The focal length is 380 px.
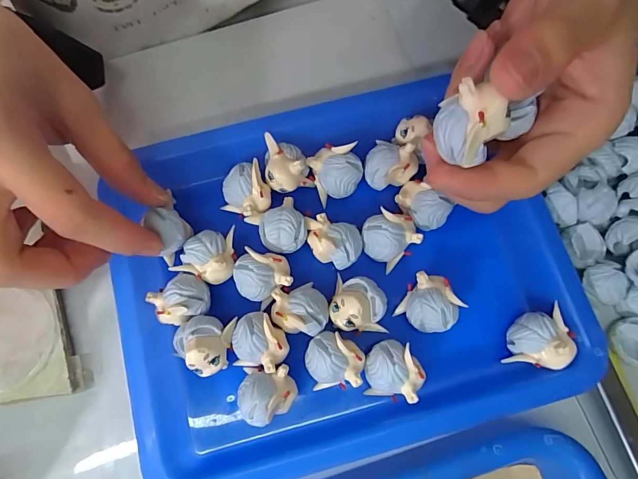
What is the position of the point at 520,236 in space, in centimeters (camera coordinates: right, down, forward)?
(10.5, -0.1, 20.5)

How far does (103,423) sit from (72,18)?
8.73 inches

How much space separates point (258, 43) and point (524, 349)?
241mm

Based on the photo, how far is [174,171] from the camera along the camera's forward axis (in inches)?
8.34

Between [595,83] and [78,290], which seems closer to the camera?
[595,83]

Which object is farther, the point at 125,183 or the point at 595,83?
the point at 125,183

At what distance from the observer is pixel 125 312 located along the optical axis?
0.582ft

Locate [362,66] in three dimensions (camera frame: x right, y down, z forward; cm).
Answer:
(2.8, -11.3, 26.7)

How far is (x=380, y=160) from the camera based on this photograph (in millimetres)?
205

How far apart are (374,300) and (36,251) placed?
14.6 centimetres

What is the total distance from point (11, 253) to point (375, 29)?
25.0cm

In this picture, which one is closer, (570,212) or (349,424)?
(349,424)

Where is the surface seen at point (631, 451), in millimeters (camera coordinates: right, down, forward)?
(143, 97, 173)

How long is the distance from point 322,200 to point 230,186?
0.167 feet

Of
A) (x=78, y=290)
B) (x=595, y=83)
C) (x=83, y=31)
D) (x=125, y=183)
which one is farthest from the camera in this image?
(x=83, y=31)

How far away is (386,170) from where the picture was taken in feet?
0.675

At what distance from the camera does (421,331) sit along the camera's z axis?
190 mm

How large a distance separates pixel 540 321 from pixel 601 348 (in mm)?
29

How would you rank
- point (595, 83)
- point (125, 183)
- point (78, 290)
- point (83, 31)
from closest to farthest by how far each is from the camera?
point (595, 83), point (125, 183), point (78, 290), point (83, 31)

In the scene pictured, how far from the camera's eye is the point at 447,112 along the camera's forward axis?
0.463 feet

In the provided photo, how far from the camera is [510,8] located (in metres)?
0.192

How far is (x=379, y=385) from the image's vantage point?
0.582 ft

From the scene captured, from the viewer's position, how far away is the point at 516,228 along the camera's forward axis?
0.206 metres
